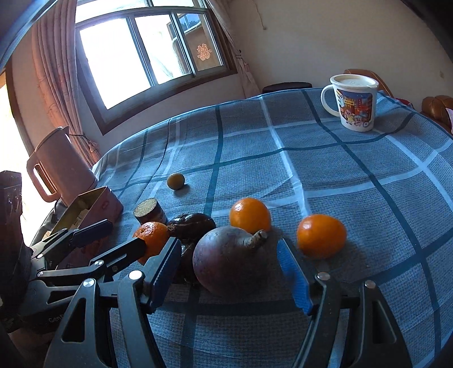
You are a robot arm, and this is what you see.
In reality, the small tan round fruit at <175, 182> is 0.03 metres wide.
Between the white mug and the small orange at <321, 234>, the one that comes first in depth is the small orange.
